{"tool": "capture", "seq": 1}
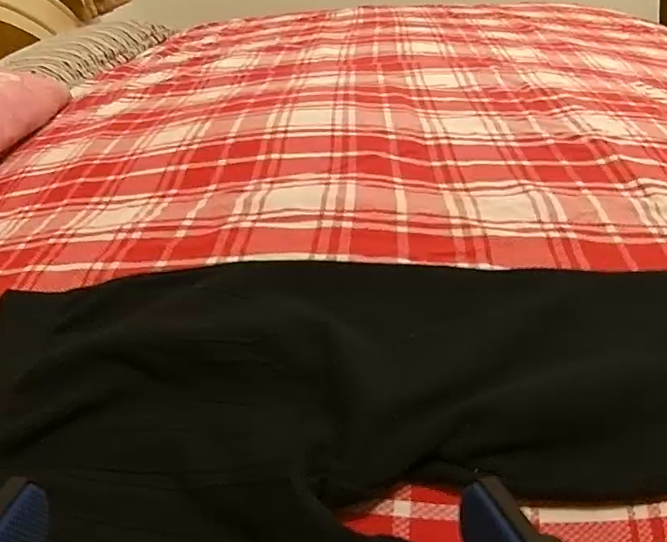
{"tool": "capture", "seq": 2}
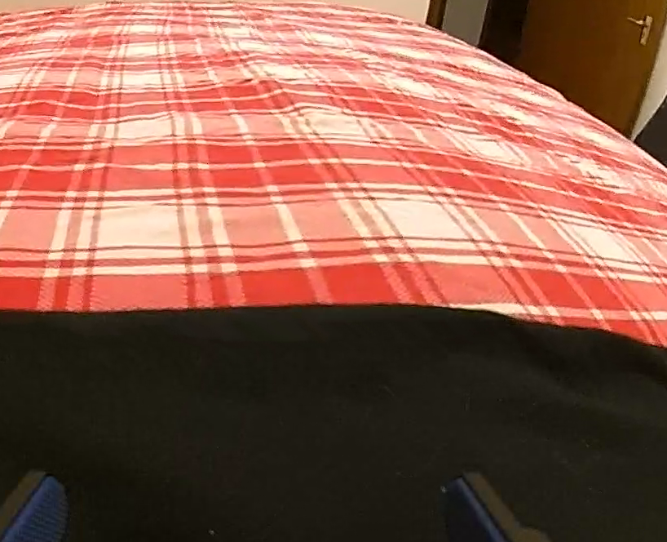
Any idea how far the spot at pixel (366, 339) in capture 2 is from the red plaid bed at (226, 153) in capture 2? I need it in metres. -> About 0.226 metres.
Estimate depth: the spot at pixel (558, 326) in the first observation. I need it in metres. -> Depth: 0.261 metres.
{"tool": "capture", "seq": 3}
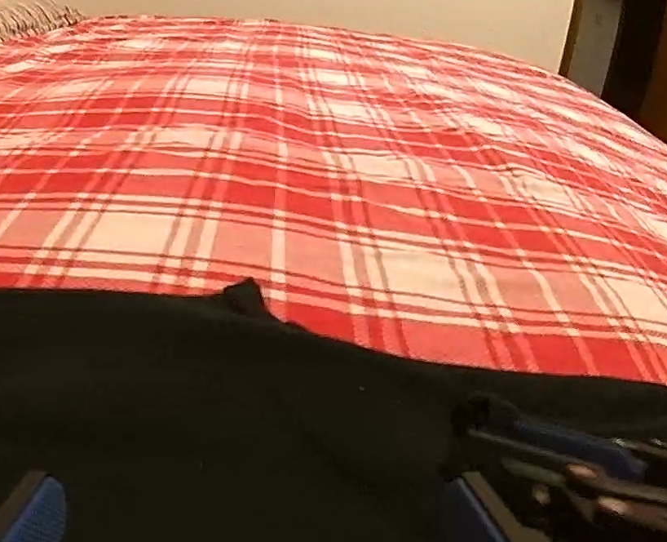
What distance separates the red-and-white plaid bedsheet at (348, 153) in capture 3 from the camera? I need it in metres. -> The depth is 0.444 metres.
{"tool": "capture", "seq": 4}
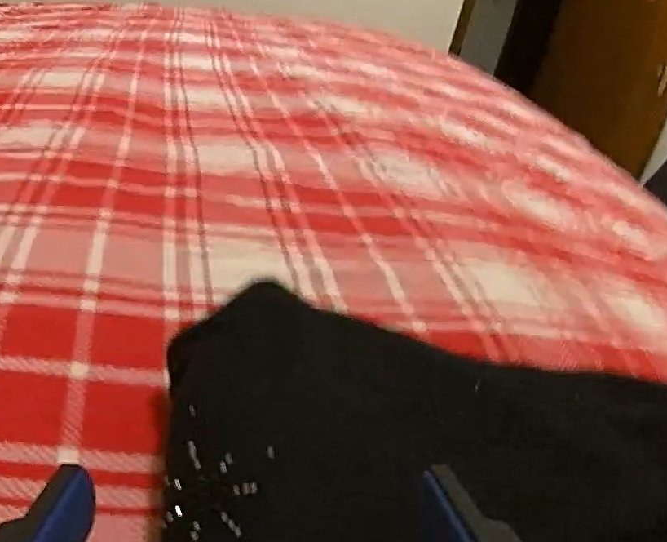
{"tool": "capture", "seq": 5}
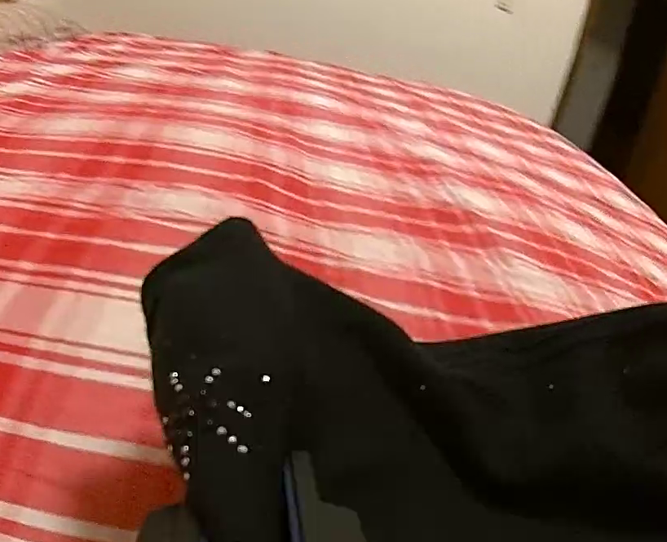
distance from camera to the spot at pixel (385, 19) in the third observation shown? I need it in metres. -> The camera is 2.080 metres from the spot at pixel (385, 19) in the third observation shown.
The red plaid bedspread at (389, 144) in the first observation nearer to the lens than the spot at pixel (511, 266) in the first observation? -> no
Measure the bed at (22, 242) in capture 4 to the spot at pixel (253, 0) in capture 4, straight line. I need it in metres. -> approx 2.138 metres
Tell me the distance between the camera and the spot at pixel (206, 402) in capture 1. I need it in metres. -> Close to 0.223 metres.
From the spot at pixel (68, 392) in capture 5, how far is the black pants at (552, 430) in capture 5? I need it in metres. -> I get 0.210 metres.
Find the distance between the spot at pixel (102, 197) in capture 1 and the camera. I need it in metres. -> The spot at pixel (102, 197) in capture 1 sits about 0.453 metres away.
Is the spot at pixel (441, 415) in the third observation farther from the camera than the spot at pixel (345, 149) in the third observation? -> no
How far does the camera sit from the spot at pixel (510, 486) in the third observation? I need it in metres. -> Approximately 0.132 metres.
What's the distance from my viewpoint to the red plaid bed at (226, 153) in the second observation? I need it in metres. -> I'd estimate 0.363 metres.
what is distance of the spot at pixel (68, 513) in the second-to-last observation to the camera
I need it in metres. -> Maybe 0.086 metres.
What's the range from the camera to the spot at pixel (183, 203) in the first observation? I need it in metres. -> Its depth is about 0.416 metres.
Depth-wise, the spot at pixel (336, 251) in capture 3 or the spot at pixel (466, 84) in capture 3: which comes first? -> Going with the spot at pixel (336, 251) in capture 3.
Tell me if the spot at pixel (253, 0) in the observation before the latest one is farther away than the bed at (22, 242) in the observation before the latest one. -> yes
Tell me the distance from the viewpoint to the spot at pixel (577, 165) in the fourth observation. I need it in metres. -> The depth is 0.766 metres.
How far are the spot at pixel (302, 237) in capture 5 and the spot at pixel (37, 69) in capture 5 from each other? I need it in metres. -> 0.675 metres
